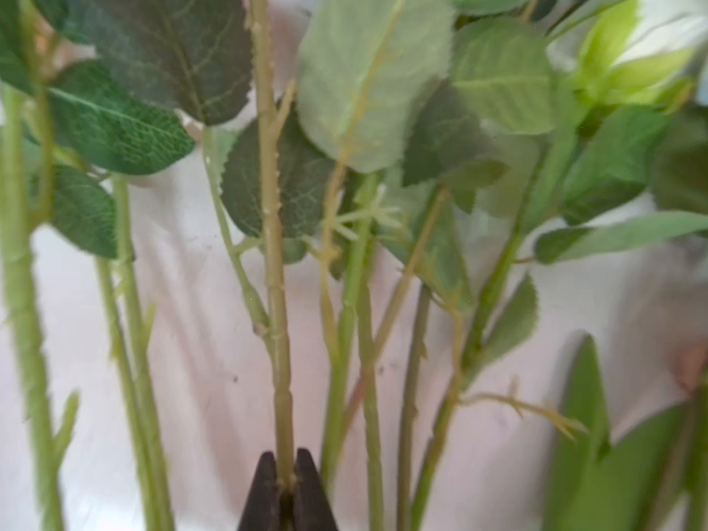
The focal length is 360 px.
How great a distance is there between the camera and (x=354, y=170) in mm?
100

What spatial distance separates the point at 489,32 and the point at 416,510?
147 millimetres

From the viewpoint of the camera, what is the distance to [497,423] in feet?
0.482

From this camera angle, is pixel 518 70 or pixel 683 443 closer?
pixel 518 70

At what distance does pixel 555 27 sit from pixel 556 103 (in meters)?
0.029

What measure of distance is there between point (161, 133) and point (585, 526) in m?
0.181

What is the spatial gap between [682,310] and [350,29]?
0.564 ft

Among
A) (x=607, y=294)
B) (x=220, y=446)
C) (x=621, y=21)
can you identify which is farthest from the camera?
(x=607, y=294)

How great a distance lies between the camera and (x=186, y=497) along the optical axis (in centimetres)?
11.2

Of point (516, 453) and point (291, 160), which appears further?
point (516, 453)

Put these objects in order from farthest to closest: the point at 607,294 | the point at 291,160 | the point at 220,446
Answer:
the point at 607,294 > the point at 220,446 > the point at 291,160

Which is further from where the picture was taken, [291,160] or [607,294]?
[607,294]

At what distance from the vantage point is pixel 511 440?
0.147 metres

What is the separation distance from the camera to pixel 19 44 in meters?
0.072

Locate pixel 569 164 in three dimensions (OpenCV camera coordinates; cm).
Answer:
(7.4, -3.3, 14.4)

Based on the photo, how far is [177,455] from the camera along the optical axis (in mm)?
113

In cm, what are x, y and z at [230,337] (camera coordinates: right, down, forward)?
(-4.6, 2.5, 12.5)

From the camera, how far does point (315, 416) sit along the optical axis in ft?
0.422

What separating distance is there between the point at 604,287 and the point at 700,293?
1.62 inches

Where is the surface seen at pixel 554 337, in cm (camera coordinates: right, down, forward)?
(7.6, 2.7, 15.9)

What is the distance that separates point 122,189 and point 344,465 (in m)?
0.116

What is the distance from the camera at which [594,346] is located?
6.33 inches

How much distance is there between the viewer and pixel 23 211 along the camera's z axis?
0.248 ft
